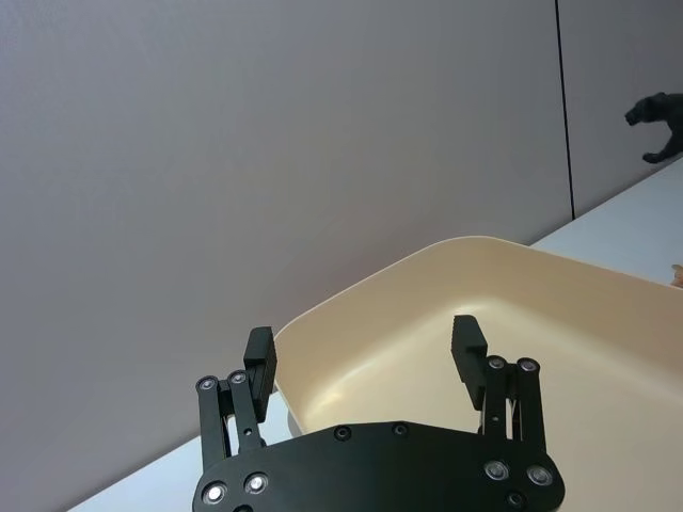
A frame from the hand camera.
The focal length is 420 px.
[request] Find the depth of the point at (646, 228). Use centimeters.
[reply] 51.4 cm
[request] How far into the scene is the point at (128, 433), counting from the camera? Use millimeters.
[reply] 355 mm
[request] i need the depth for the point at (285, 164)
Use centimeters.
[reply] 35.8 cm
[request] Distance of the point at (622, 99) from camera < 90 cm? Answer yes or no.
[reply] Yes
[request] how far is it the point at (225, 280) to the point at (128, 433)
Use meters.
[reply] 0.155 m
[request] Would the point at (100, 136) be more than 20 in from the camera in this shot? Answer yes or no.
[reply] No
